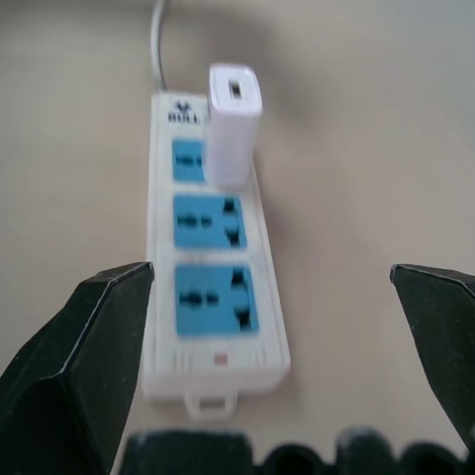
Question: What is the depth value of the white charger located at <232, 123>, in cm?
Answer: Looks like 17.9 centimeters.

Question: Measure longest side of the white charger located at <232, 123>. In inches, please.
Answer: It's 2.5 inches long.

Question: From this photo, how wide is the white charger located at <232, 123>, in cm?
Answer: roughly 2.4 centimeters

